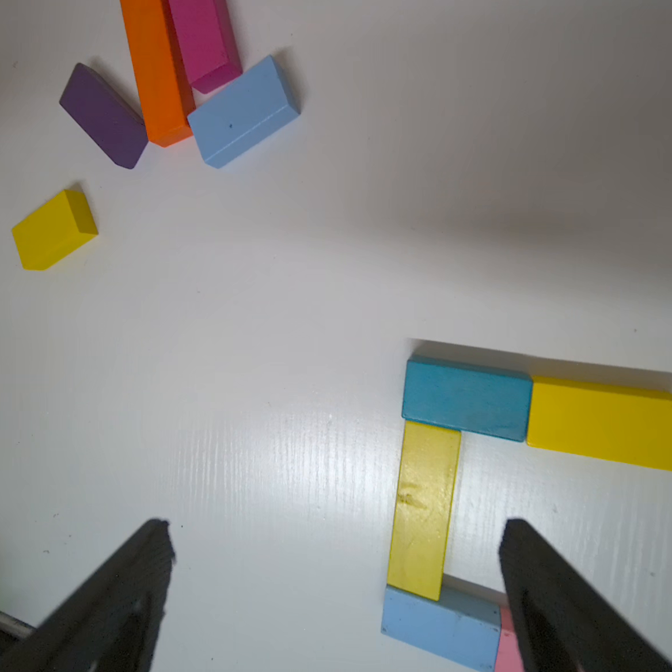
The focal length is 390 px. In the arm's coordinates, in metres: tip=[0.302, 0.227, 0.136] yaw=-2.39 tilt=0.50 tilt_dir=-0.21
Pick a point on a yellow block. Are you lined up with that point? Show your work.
Yellow block: at (431, 444)
Where the gripper would land: (398, 413)
Gap right in the picture ≈ 0.018 m
Gap up in the picture ≈ -0.011 m
Picture right, in the arm's axes = (cos(yaw), sin(yaw)) = (cos(-2.39), sin(-2.39)) = (-0.731, -0.683)
Picture up, in the arm's axes = (-sin(yaw), cos(yaw)) = (0.683, -0.731)
Move = gap right · picture right + gap up · picture up = 0.018 · (-0.731, -0.683) + (-0.011) · (0.683, -0.731) = (-0.021, -0.004) m
Target = tip + move = (0.302, 0.227) + (-0.021, -0.004) = (0.281, 0.223) m
Distance to move = √((-0.021)² + (-0.004)²) = 0.021 m
Lined up (within 0.02 m)? 0.021 ≥ 0.02, so no
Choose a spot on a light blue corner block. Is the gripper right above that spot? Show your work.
Light blue corner block: at (454, 626)
Where the gripper would land: (398, 413)
Gap right in the picture ≈ 0.031 m
Gap up in the picture ≈ -0.103 m
Picture right, in the arm's axes = (cos(yaw), sin(yaw)) = (cos(-2.39), sin(-2.39)) = (-0.731, -0.683)
Picture up, in the arm's axes = (-sin(yaw), cos(yaw)) = (0.683, -0.731)
Move = gap right · picture right + gap up · picture up = 0.031 · (-0.731, -0.683) + (-0.103) · (0.683, -0.731) = (-0.093, 0.054) m
Target = tip + move = (0.302, 0.227) + (-0.093, 0.054) = (0.209, 0.281) m
Distance to move = √((-0.093)² + 0.054²) = 0.108 m
Lined up (within 0.02 m)? 0.108 ≥ 0.02, so no
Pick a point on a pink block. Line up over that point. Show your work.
Pink block: at (200, 14)
Where the gripper would land: (398, 413)
Gap right in the picture ≈ -0.114 m
Gap up in the picture ≈ 0.211 m
Picture right, in the arm's axes = (cos(yaw), sin(yaw)) = (cos(-2.39), sin(-2.39)) = (-0.731, -0.683)
Picture up, in the arm's axes = (-sin(yaw), cos(yaw)) = (0.683, -0.731)
Move = gap right · picture right + gap up · picture up = -0.114 · (-0.731, -0.683) + 0.211 · (0.683, -0.731) = (0.227, -0.076) m
Target = tip + move = (0.302, 0.227) + (0.227, -0.076) = (0.529, 0.151) m
Distance to move = √(0.227² + (-0.076)²) = 0.239 m
Already lined up (within 0.02 m)? 0.239 ≥ 0.02, so no
